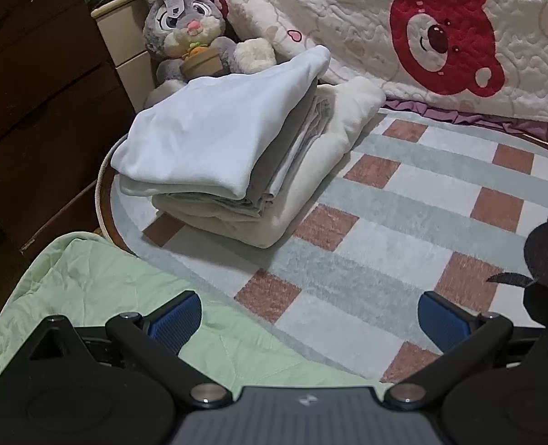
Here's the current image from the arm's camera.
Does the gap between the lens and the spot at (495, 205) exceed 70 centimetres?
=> No.
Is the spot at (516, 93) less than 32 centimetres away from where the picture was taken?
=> No.
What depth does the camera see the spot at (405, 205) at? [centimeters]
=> About 44.1 centimetres from the camera.
